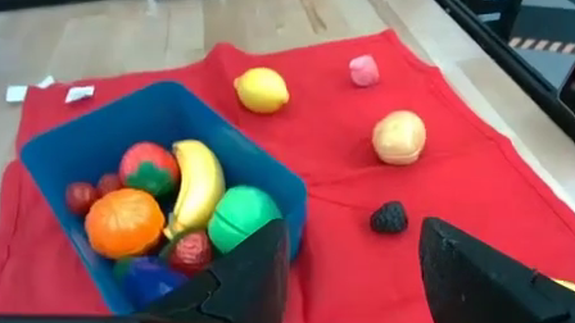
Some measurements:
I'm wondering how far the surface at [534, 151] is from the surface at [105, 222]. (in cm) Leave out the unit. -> 35.0
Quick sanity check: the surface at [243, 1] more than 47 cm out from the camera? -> Yes.
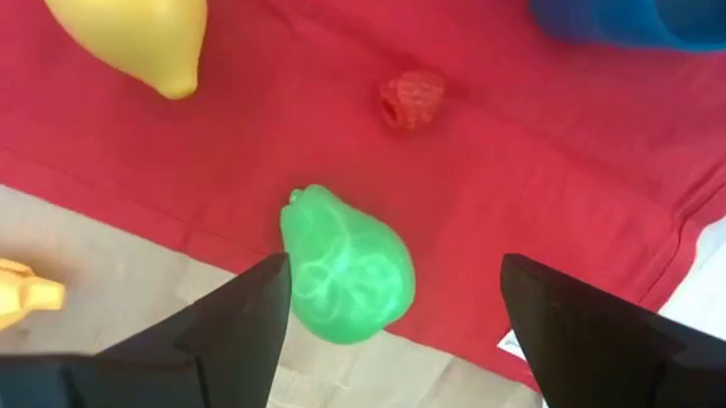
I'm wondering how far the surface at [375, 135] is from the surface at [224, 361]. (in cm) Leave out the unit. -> 11.8
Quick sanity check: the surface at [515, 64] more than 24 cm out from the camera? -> No.
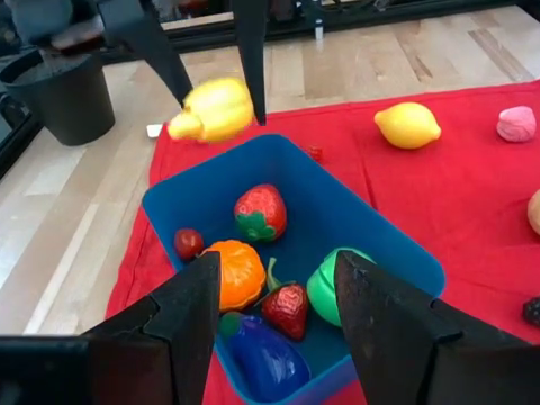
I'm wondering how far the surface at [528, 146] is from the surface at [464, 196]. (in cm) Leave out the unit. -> 9.3
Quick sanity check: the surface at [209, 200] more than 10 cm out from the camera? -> Yes.
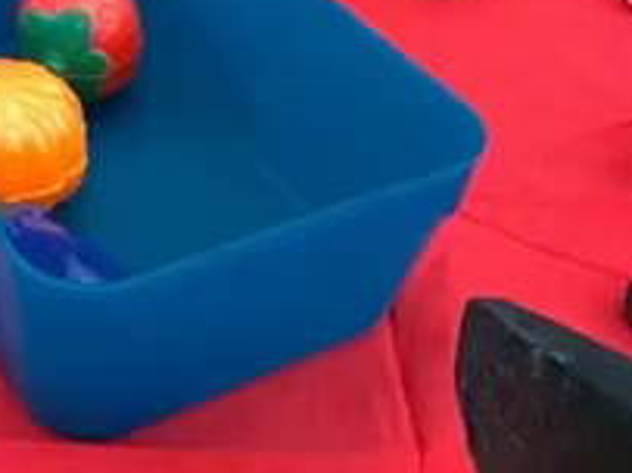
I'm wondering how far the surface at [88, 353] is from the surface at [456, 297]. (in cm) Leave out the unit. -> 12.5
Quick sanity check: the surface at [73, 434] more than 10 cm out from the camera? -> Yes.
